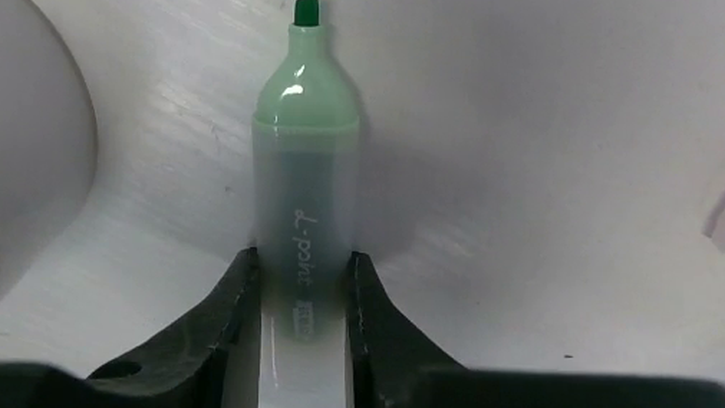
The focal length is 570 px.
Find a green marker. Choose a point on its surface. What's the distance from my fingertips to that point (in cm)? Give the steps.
Where the fingertips would meet: at (306, 265), depth ≈ 14.9 cm
Green marker: at (307, 118), depth ≈ 12.2 cm
Ahead = object depth - fingertip depth = 12.2 - 14.9 = -2.7 cm
Right of the fingertips ≈ 0.1 cm
Down from the fingertips ≈ -3.5 cm
Total distance = √(ahead² + right² + down²) = √((-2.7)² + 0.1² + (-3.5)²) = 4.4 cm
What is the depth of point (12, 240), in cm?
10.5
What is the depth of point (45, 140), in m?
0.113
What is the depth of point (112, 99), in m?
0.131
